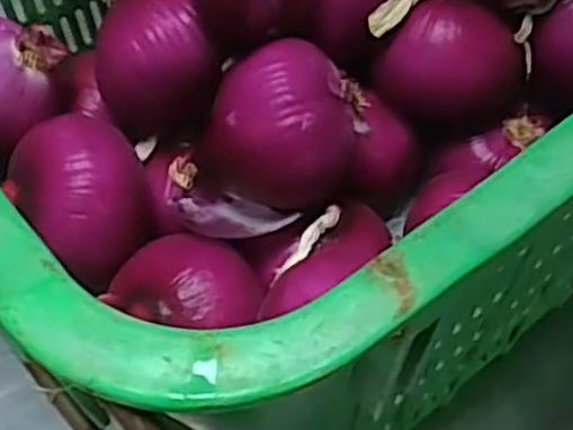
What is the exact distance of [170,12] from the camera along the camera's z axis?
18.87 inches

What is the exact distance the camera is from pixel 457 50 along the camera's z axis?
50.0 cm

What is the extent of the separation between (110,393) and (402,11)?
1.202ft

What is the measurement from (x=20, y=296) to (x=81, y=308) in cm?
1.7

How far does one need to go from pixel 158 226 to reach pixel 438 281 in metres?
0.32

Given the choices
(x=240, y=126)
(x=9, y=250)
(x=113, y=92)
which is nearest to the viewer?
(x=9, y=250)

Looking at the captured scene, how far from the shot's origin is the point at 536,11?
0.51 meters

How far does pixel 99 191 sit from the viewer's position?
18.07 inches

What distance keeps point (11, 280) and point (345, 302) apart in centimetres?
8.8

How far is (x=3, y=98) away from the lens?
19.08 inches

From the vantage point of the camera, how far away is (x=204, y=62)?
479mm

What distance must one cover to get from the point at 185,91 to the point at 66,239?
0.378 ft

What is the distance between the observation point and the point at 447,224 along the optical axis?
0.724ft

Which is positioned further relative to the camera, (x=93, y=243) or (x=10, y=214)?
(x=93, y=243)

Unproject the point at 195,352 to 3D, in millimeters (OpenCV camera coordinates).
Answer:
(-22, 34, 198)

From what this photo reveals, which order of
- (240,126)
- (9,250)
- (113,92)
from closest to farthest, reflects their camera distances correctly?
(9,250) < (240,126) < (113,92)

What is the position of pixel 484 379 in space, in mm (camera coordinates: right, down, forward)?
(127, 106, 522)

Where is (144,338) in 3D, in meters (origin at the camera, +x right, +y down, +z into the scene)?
(-0.035, 0.031, 0.200)

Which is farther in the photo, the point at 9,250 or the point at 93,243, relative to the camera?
the point at 93,243

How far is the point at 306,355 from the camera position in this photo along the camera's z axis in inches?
7.80

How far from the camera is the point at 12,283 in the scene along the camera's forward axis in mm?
211

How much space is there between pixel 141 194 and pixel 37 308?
293 millimetres

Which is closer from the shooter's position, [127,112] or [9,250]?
[9,250]
